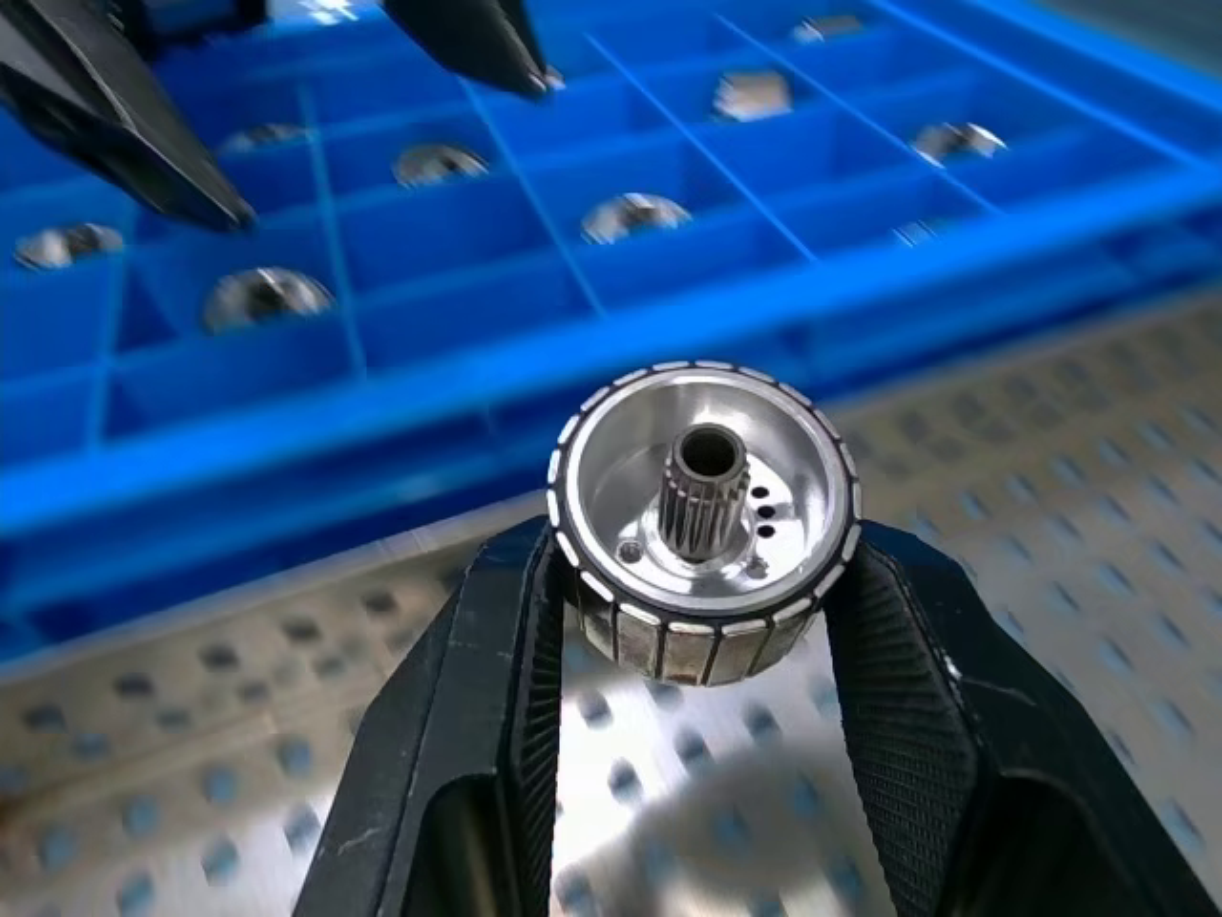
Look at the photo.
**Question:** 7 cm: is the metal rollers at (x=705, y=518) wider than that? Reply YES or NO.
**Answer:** NO

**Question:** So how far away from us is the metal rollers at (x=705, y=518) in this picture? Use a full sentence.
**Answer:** Measured from the camera, the metal rollers at (x=705, y=518) is 82 mm away.

